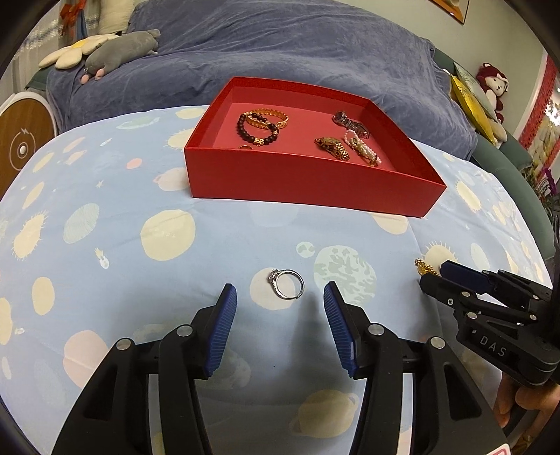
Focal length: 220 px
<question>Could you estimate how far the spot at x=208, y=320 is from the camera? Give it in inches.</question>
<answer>Close to 3.3 inches.</answer>
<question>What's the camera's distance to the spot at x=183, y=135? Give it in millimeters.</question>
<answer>Its depth is about 232 millimeters.</answer>
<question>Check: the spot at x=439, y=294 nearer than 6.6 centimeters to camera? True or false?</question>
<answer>false</answer>
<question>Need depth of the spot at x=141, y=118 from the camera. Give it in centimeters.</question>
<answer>Looks like 25.8 centimeters.</answer>
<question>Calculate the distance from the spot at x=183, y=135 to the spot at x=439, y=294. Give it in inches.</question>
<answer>Approximately 12.4 inches.</answer>
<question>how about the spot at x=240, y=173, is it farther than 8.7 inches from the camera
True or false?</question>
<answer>false</answer>
